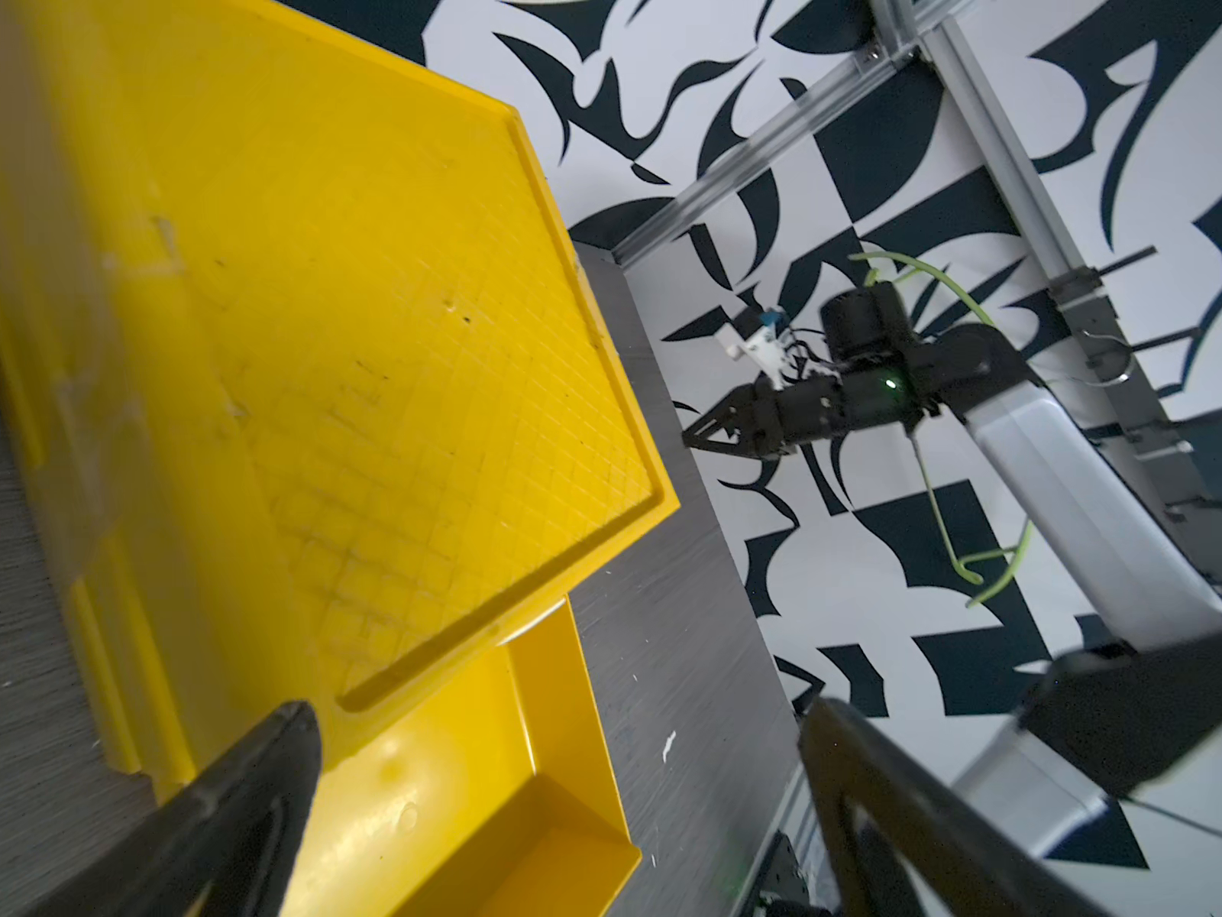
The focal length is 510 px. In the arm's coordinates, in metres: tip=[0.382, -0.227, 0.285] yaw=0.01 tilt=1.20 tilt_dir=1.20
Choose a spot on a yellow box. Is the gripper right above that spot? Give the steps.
Yellow box: at (332, 441)
Going straight down, the gripper lands at: (419, 746)
Gap right in the picture ≈ -0.038 m
Gap up in the picture ≈ 0.064 m
Picture right, in the arm's axes = (cos(yaw), sin(yaw)) = (cos(0.01), sin(0.01)) = (1.000, 0.010)
Picture up, in the arm's axes = (-sin(yaw), cos(yaw)) = (-0.010, 1.000)
Move = gap right × picture right + gap up × picture up = -0.038 × (1.000, 0.010) + 0.064 × (-0.010, 1.000) = (-0.039, 0.064) m
Target = tip + move = (0.382, -0.227) + (-0.039, 0.064) = (0.343, -0.163) m
Length of the move = √((-0.039)² + 0.064²) = 0.075 m
Lined up (within 0.02 m)? 0.075 ≥ 0.02, so no
